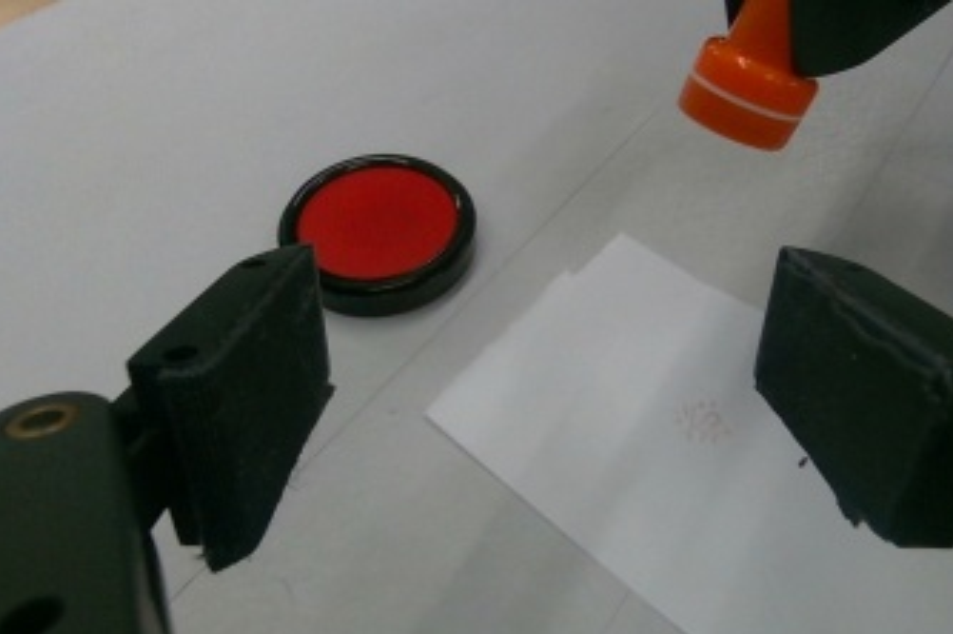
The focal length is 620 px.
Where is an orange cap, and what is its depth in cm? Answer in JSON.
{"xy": [748, 98], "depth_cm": 12.3}
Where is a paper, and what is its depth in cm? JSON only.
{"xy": [606, 406], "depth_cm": 19.0}
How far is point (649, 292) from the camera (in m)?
0.216
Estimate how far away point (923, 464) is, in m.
0.065
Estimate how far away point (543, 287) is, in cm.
21.7
